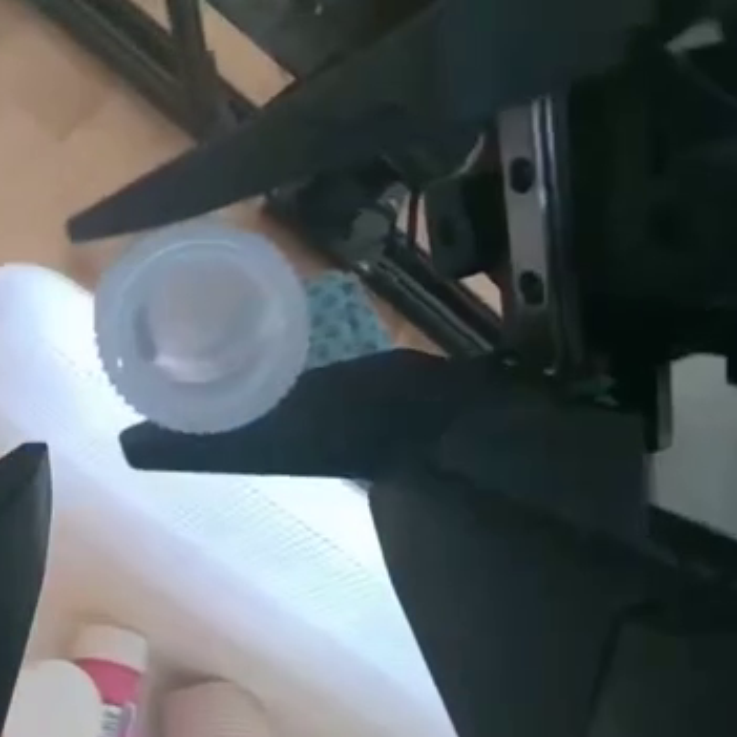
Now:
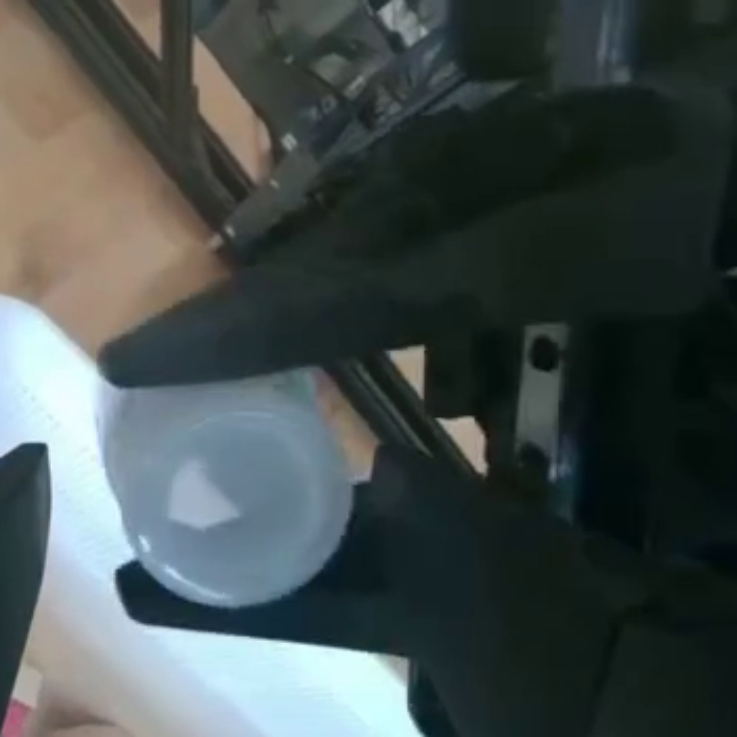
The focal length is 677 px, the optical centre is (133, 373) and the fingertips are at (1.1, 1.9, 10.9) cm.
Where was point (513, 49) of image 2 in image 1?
out of view
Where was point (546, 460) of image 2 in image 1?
[541, 281]
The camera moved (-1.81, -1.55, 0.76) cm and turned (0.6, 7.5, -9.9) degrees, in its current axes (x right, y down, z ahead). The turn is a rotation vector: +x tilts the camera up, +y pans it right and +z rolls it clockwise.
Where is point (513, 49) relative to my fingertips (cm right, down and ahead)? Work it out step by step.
Match in image 1: out of view, so can't triangulate
Depth by eye ≈ 13.9 cm
Right of the camera ≈ 7.9 cm
Down from the camera ≈ -6.8 cm
Offset = (right, down, depth) − fingertips = (7.9, -6.8, 13.9) − (1.1, 1.9, 10.9) = (6.8, -8.7, 3.0) cm
Is that point where the fingertips would close? no
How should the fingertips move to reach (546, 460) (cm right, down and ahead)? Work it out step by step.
Match in image 1: (541, 281)
Lens distortion: small
With the camera's turn undone = (541, 281) rotated by (-0.6, -7.5, 9.9) degrees = (437, 353)
Disparity in x = 437 − 546 = -109 px
Pixels from centre = 437 − 133 = 304 px
Depth = (focal length × move right − pixels from centre × move ahead) / disparity = (677 × (-1.81) − 304 × 0.76) / (-109) = (-1225.37 − 231.04) / (-109) = -1456.41 / (-109) = 13.4 cm
Right of the camera = (x − centre x) × depth / focal length = (546 − 133) × 13.4 / 677 = 8.2 cm
Down from the camera = (y − centre y) × depth / focal length = (460 − 373) × 13.4 / 677 = 1.7 cm
Offset = (right, down, depth) − fingertips = (8.2, 1.7, 13.4) − (1.1, 1.9, 10.9) = (7.1, -0.2, 2.5) cm
Is that point where the fingertips would close? no
